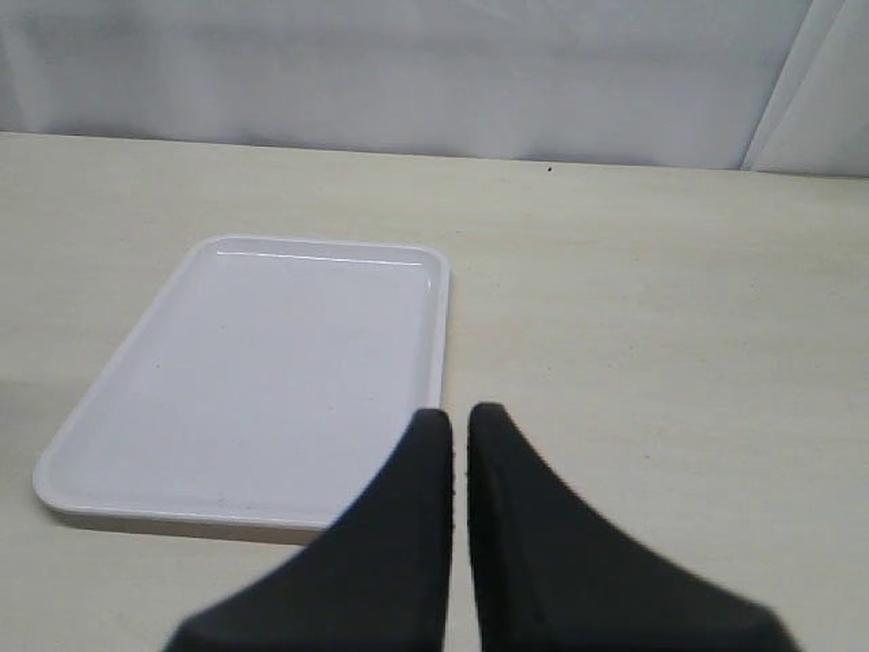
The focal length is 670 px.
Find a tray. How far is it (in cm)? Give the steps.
Position in the image: (273, 374)
Endpoints: (103, 372), (439, 392)
Apparent size = √((439 − 103)² + (392 − 372)²) = 337 px
Real size ≈ 19.2 cm
Depth = focal length × real size ÷ apparent size = 670 × 19.2 ÷ 337 = 38.2 cm
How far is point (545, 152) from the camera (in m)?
0.67
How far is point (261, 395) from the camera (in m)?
0.38
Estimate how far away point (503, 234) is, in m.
0.55
